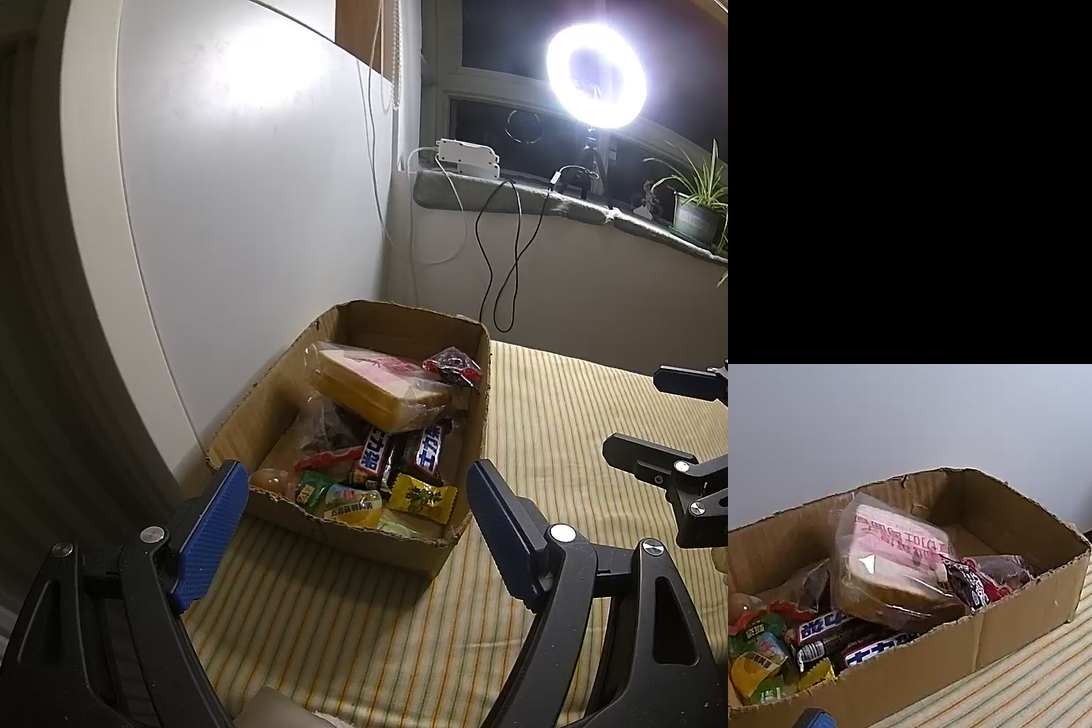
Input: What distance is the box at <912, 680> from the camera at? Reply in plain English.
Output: The distance from the camera to the box at <912, 680> is 0.228 m.
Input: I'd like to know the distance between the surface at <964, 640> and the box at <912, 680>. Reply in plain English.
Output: Between the surface at <964, 640> and the box at <912, 680>, the distance is 0.037 m.
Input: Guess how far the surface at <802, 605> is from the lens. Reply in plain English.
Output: The camera is separated from the surface at <802, 605> by 0.291 m.
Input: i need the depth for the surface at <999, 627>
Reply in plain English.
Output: The distance between the lens and the surface at <999, 627> is 0.243 m.
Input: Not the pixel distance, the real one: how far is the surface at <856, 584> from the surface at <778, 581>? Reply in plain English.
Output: The distance from the surface at <856, 584> to the surface at <778, 581> is 0.123 m.
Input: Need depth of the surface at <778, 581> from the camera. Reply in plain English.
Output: The surface at <778, 581> has a depth from the camera of 0.342 m.
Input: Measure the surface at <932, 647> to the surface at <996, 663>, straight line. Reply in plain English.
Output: The surface at <932, 647> and the surface at <996, 663> are 0.073 m apart.
